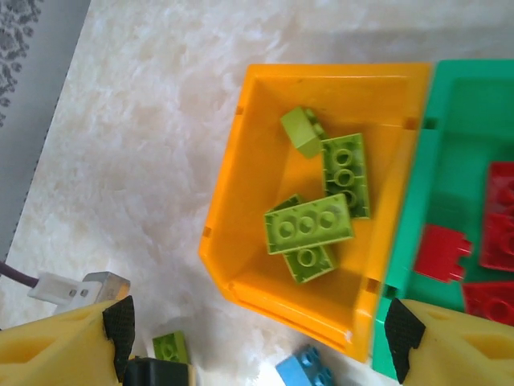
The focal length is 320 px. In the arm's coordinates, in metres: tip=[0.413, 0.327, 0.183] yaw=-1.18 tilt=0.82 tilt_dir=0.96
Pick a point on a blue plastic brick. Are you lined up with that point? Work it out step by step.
Blue plastic brick: at (302, 369)
Going straight down, the gripper lands at: (370, 284)
Offset right in the image ≈ -0.046 m
Offset up in the image ≈ -0.058 m
Image right, in the arm's axes = (cos(yaw), sin(yaw)) = (cos(-1.18), sin(-1.18)) = (0.381, -0.925)
Image up, in the arm's axes = (-sin(yaw), cos(yaw)) = (0.925, 0.381)
Move = offset right × image right + offset up × image up = -0.046 × (0.381, -0.925) + (-0.058) × (0.925, 0.381) = (-0.071, 0.020) m
Target = tip + move = (0.413, 0.327) + (-0.071, 0.020) = (0.342, 0.347) m
Length of the move = √((-0.071)² + 0.020²) = 0.074 m
Lined up (within 0.02 m)? 0.074 ≥ 0.02, so no
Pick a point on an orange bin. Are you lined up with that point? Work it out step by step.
Orange bin: at (375, 100)
Going straight down, the gripper lands at: (370, 284)
Offset right in the image ≈ 0.022 m
Offset up in the image ≈ 0.120 m
Image right, in the arm's axes = (cos(yaw), sin(yaw)) = (cos(-1.18), sin(-1.18)) = (0.381, -0.925)
Image up, in the arm's axes = (-sin(yaw), cos(yaw)) = (0.925, 0.381)
Move = offset right × image right + offset up × image up = 0.022 × (0.381, -0.925) + 0.120 × (0.925, 0.381) = (0.119, 0.025) m
Target = tip + move = (0.413, 0.327) + (0.119, 0.025) = (0.532, 0.352) m
Length of the move = √(0.119² + 0.025²) = 0.122 m
Lined up (within 0.02 m)? 0.122 ≥ 0.02, so no
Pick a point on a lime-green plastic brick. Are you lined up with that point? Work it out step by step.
Lime-green plastic brick: at (345, 177)
Going straight down, the gripper lands at: (370, 284)
Offset right in the image ≈ -0.008 m
Offset up in the image ≈ 0.079 m
Image right, in the arm's axes = (cos(yaw), sin(yaw)) = (cos(-1.18), sin(-1.18)) = (0.381, -0.925)
Image up, in the arm's axes = (-sin(yaw), cos(yaw)) = (0.925, 0.381)
Move = offset right × image right + offset up × image up = -0.008 × (0.381, -0.925) + 0.079 × (0.925, 0.381) = (0.070, 0.037) m
Target = tip + move = (0.413, 0.327) + (0.070, 0.037) = (0.483, 0.364) m
Length of the move = √(0.070² + 0.037²) = 0.079 m
Lined up (within 0.02 m)? 0.079 ≥ 0.02, so no
